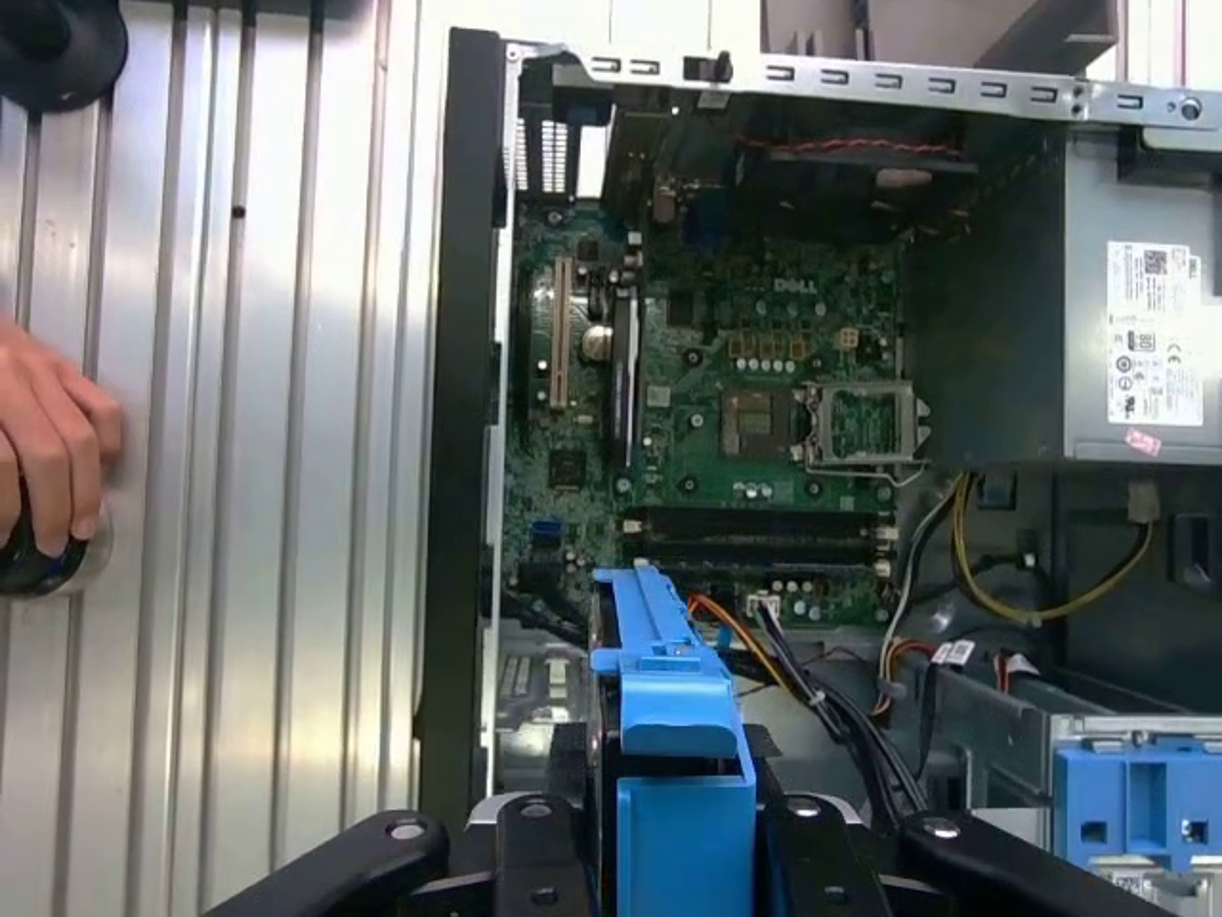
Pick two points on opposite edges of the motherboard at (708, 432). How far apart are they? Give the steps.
True span ~ 20.7 cm
Edge pixels: (695, 589), (725, 241)
Apparent span = sqrt((725 - 695)**2 + (589 - 241)**2) = 349 px
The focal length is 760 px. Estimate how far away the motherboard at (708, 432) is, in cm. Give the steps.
Depth = focal length * true span / apparent span = 760 * 20.7 / 349 = 45.1 cm
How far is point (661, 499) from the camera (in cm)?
44.2
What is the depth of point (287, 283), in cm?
45.2
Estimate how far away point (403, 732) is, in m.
0.44
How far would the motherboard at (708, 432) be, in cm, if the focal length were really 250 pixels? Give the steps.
Depth = focal length * true span / apparent span = 250 * 20.7 / 349 = 14.8 cm
